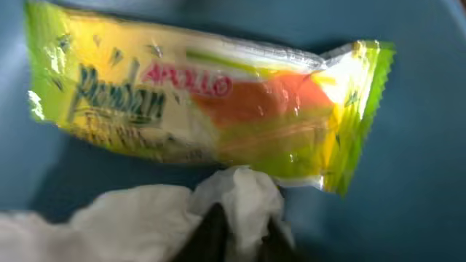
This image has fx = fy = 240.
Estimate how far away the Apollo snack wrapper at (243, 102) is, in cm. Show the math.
Physical size ≈ 13.2 cm
Edges: (32, 78), (373, 118)
Apparent size = √((373 - 32)² + (118 - 78)²) = 343 px
Depth = focal length × physical size / apparent size = 240 × 13.2 / 343 = 9.2 cm
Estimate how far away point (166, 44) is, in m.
0.08
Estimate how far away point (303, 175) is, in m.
0.09
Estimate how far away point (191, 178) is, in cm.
10.1
